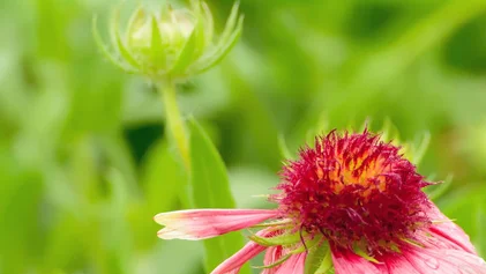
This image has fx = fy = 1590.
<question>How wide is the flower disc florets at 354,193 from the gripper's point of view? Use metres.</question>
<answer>0.024 metres</answer>
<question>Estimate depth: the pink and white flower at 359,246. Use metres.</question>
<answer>0.249 metres</answer>
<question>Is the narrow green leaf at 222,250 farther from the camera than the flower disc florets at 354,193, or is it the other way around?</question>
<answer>the narrow green leaf</answer>
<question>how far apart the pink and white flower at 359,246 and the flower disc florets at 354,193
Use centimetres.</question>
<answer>0.9 centimetres</answer>
